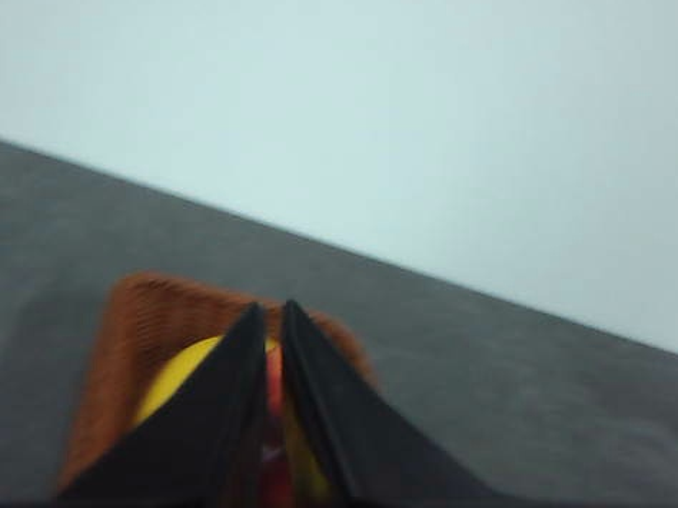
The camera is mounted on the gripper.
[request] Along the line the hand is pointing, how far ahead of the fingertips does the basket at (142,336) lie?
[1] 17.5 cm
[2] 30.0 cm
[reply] [2]
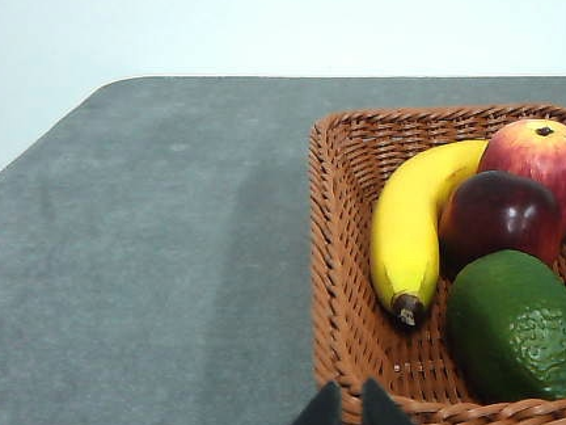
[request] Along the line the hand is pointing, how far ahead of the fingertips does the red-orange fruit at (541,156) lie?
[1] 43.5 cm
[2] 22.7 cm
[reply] [2]
